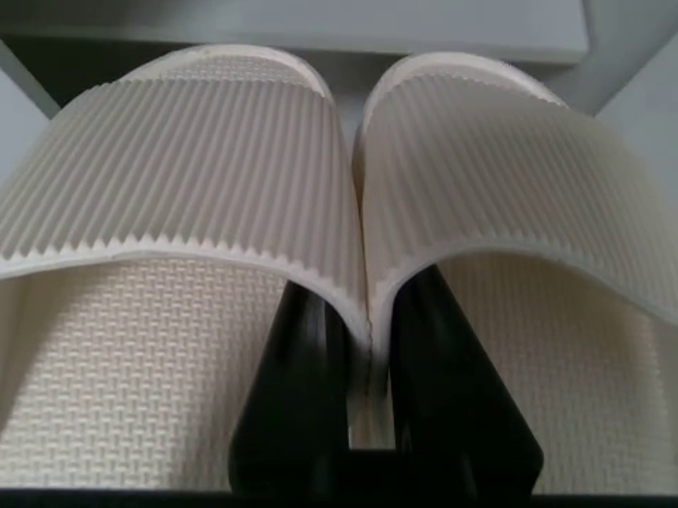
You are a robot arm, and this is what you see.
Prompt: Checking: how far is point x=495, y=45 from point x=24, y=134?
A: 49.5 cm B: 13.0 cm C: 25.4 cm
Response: C

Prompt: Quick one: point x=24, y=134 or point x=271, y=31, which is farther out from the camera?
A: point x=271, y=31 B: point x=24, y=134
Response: A

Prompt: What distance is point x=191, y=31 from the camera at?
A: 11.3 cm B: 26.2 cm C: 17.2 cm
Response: B

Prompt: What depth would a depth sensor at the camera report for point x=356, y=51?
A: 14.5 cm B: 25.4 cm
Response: B

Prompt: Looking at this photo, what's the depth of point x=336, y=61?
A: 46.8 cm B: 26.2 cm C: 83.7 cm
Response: B

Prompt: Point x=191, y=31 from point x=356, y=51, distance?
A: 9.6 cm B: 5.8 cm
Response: A

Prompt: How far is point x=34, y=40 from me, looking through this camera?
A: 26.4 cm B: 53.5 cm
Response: A

